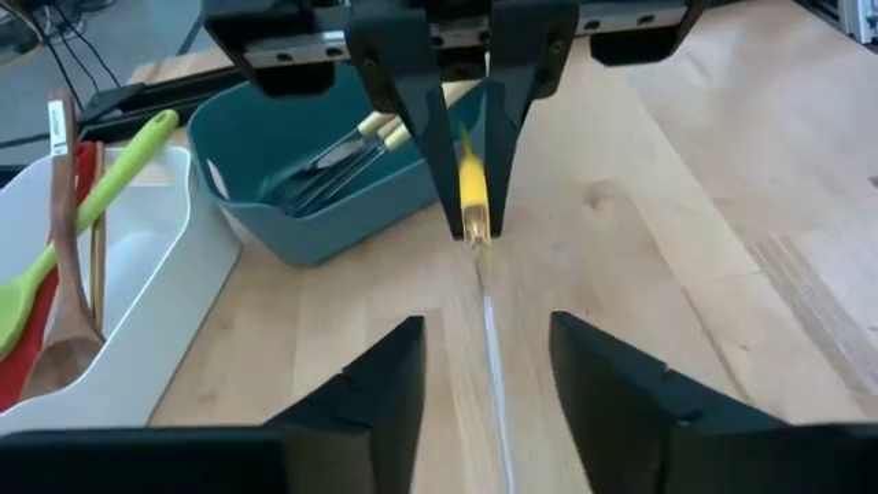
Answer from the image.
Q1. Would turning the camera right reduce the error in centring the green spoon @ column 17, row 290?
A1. no

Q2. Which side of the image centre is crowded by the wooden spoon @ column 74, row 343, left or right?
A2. left

